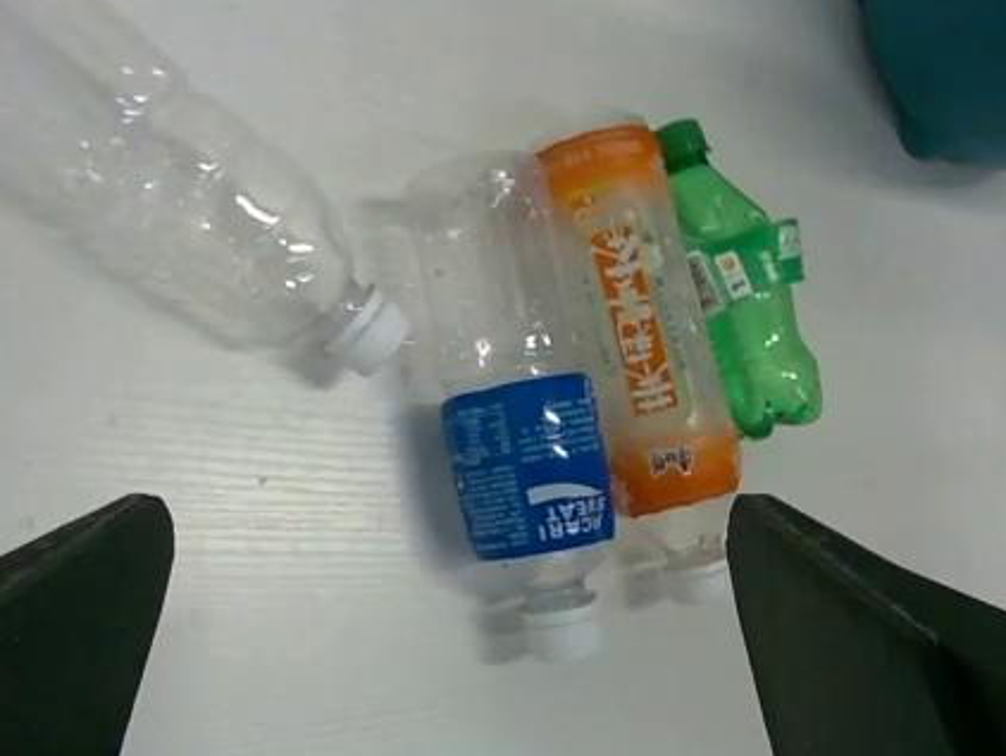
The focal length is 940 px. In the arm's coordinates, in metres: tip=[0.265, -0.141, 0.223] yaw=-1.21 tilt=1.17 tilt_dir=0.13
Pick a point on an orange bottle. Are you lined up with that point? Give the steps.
Orange bottle: at (675, 447)
Going straight down, the gripper lands at: (181, 577)
Offset right in the picture ≈ 0.188 m
Offset up in the picture ≈ 0.054 m
Picture right, in the arm's axes = (cos(yaw), sin(yaw)) = (cos(-1.21), sin(-1.21)) = (0.353, -0.936)
Picture up, in the arm's axes = (-sin(yaw), cos(yaw)) = (0.936, 0.353)
Move = offset right * picture right + offset up * picture up = 0.188 * (0.353, -0.936) + 0.054 * (0.936, 0.353) = (0.117, -0.157) m
New position = tip + move = (0.265, -0.141) + (0.117, -0.157) = (0.382, -0.298) m
Distance to move = sqrt(0.117^2 + (-0.157)^2) = 0.196 m
Lined up (within 0.02 m)? 0.196 >= 0.02, so no
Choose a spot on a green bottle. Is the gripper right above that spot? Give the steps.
Green bottle: at (744, 256)
Going straight down, the gripper lands at: (181, 577)
Offset right in the picture ≈ 0.235 m
Offset up in the picture ≈ 0.149 m
Picture right, in the arm's axes = (cos(yaw), sin(yaw)) = (cos(-1.21), sin(-1.21)) = (0.353, -0.936)
Picture up, in the arm's axes = (-sin(yaw), cos(yaw)) = (0.936, 0.353)
Move = offset right * picture right + offset up * picture up = 0.235 * (0.353, -0.936) + 0.149 * (0.936, 0.353) = (0.222, -0.167) m
New position = tip + move = (0.265, -0.141) + (0.222, -0.167) = (0.487, -0.308) m
Distance to move = sqrt(0.222^2 + (-0.167)^2) = 0.278 m
Lined up (within 0.02 m)? 0.278 >= 0.02, so no
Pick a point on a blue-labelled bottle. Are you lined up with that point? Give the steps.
Blue-labelled bottle: at (501, 344)
Going straight down, the gripper lands at: (181, 577)
Offset right in the picture ≈ 0.133 m
Offset up in the picture ≈ 0.105 m
Picture right, in the arm's axes = (cos(yaw), sin(yaw)) = (cos(-1.21), sin(-1.21)) = (0.353, -0.936)
Picture up, in the arm's axes = (-sin(yaw), cos(yaw)) = (0.936, 0.353)
Move = offset right * picture right + offset up * picture up = 0.133 * (0.353, -0.936) + 0.105 * (0.936, 0.353) = (0.145, -0.087) m
New position = tip + move = (0.265, -0.141) + (0.145, -0.087) = (0.410, -0.228) m
Distance to move = sqrt(0.145^2 + (-0.087)^2) = 0.169 m
Lined up (within 0.02 m)? 0.169 >= 0.02, so no
